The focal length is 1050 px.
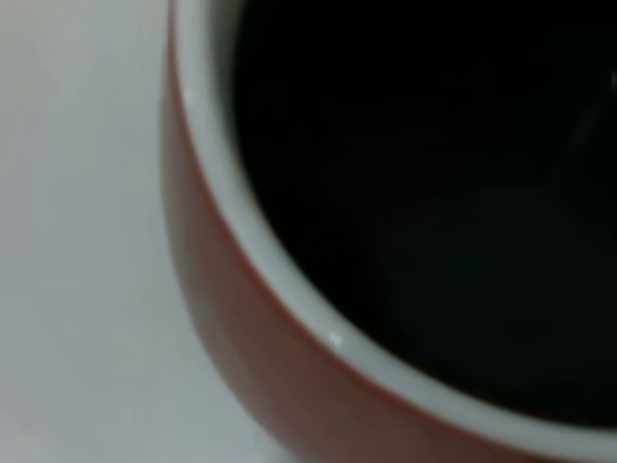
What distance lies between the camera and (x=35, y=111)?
192 millimetres

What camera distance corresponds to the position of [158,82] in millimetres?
194

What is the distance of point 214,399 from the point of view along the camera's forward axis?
183 mm

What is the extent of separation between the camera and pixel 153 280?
0.187m

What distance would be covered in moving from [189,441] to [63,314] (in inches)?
1.23

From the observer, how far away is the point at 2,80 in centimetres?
19.2

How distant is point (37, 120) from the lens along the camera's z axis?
0.627 ft

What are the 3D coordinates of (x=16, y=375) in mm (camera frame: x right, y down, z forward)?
(-50, 25, 182)

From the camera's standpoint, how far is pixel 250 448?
18.1cm

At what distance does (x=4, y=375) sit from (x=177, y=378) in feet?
0.097

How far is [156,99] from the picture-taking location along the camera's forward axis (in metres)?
0.193

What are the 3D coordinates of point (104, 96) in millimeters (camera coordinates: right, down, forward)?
(-37, -24, 193)

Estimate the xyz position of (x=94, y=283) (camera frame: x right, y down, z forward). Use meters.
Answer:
(-0.038, 0.009, 0.186)

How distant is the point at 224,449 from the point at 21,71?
0.077m

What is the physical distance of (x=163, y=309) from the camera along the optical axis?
185 mm
